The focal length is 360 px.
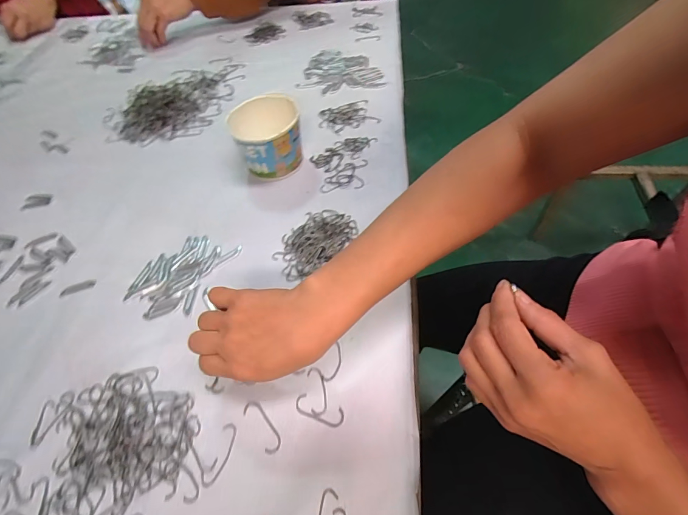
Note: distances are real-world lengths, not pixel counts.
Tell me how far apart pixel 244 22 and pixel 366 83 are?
1.187 ft

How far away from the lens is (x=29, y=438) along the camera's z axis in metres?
0.325

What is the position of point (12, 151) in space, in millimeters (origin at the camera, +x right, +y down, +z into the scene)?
(-523, -167, 569)

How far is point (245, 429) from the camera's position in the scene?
0.318m

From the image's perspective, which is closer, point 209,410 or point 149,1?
point 209,410

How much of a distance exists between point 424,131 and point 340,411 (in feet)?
6.294

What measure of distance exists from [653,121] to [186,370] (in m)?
0.406

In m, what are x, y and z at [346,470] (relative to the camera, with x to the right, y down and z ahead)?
(0.002, 0.172, 0.290)

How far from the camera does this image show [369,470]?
0.288 metres

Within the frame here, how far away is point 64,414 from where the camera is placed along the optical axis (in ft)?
1.101

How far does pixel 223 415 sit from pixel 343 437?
0.362 feet

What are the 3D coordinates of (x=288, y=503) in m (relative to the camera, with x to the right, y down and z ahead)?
(-0.043, 0.193, 0.283)

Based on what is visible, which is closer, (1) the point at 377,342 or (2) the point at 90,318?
(1) the point at 377,342

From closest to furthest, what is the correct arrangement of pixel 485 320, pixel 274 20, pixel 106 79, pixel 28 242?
pixel 485 320 → pixel 28 242 → pixel 106 79 → pixel 274 20

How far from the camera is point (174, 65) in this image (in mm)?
693

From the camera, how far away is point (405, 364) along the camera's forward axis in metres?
0.336

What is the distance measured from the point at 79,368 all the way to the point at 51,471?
0.296 ft

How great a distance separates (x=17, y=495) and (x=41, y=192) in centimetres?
39.2

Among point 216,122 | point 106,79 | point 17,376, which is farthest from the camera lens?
point 106,79

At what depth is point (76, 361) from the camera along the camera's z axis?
365 millimetres

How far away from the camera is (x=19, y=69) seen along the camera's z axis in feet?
2.386

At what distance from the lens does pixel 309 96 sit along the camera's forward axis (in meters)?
0.596

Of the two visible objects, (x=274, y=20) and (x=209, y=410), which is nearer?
(x=209, y=410)
